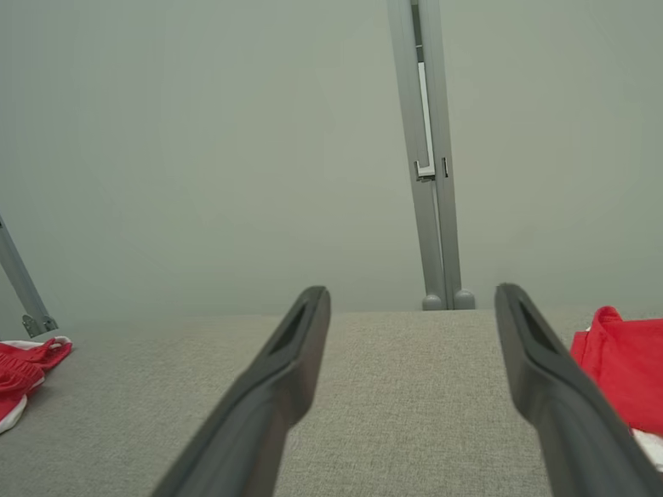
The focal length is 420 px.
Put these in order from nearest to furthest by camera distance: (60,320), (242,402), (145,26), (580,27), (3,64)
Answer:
1. (242,402)
2. (580,27)
3. (145,26)
4. (3,64)
5. (60,320)

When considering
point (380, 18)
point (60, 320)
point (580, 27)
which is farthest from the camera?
point (60, 320)

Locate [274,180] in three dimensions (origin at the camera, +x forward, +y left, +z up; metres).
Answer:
(0.789, 0.099, 0.122)

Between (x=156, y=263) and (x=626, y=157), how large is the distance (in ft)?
2.962

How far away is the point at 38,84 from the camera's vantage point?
2.799 ft

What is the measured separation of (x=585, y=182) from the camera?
0.630m

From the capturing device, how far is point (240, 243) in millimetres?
857

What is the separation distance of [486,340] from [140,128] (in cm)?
72.5

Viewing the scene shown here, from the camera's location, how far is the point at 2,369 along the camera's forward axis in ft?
1.459

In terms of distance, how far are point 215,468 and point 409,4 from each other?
70.9cm

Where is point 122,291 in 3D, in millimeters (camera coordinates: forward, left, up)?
(984, 447, -95)

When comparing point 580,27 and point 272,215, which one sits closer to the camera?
point 580,27

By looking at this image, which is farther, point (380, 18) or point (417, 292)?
point (417, 292)

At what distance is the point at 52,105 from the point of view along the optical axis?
862 mm

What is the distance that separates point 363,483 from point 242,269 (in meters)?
0.641

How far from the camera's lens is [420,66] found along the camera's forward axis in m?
0.663

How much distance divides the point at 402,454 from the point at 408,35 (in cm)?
59.5

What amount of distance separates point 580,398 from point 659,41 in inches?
27.31

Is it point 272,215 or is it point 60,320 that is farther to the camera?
point 60,320

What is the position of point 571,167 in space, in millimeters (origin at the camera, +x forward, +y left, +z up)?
(630, -388, 133)

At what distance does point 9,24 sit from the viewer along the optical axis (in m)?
0.825

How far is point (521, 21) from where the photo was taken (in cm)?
58.3

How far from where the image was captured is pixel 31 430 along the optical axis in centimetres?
42.2
